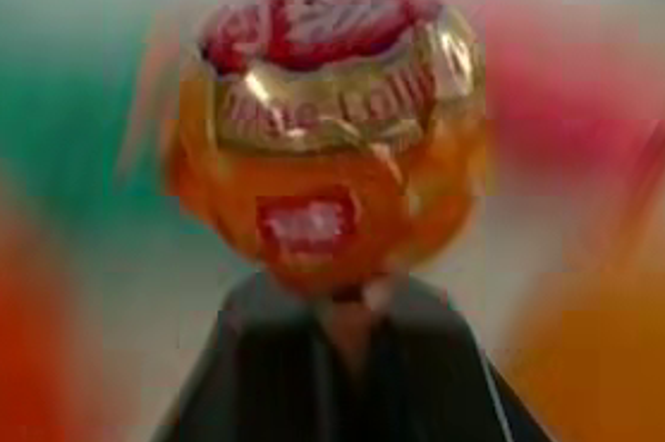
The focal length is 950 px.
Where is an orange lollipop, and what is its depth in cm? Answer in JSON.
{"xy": [326, 127], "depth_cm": 7.4}
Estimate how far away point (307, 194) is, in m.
0.07
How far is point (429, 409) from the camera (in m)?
0.07
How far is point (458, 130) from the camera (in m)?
0.08
